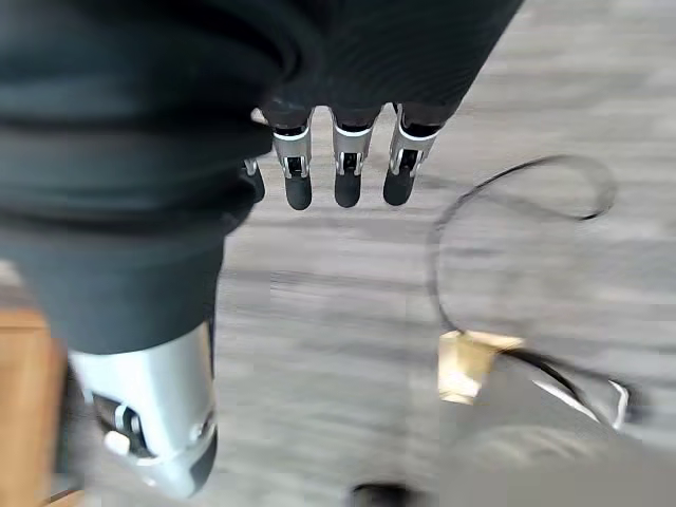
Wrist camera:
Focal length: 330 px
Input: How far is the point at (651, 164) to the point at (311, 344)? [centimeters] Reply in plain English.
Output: Straight line: 63.8 centimeters.
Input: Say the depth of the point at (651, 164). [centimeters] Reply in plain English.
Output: It's roughly 53.2 centimeters from the lens.
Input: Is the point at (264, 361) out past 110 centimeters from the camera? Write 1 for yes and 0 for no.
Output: 0
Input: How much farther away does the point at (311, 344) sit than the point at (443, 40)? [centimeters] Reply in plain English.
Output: It's 55.5 centimeters deeper.
